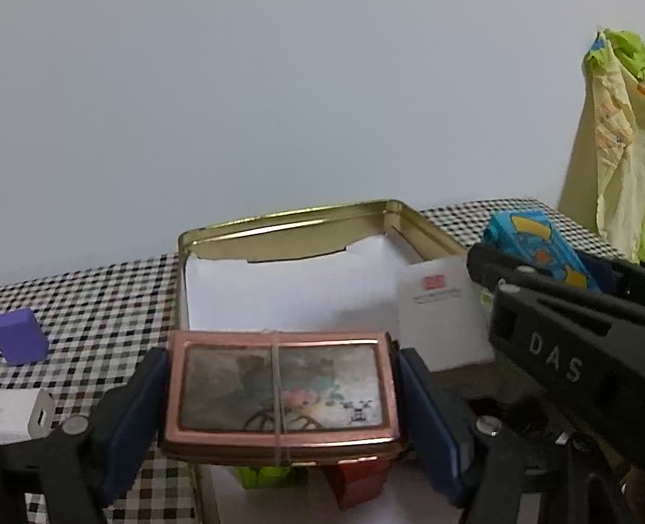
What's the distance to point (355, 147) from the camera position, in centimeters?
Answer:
38.6 cm
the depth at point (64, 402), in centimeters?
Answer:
18.8 cm
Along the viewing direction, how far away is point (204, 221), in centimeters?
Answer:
37.4 cm
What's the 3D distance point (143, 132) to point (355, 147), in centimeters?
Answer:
22.5 cm
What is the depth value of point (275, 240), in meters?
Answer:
0.322 m
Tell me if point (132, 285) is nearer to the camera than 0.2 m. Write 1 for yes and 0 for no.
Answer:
0
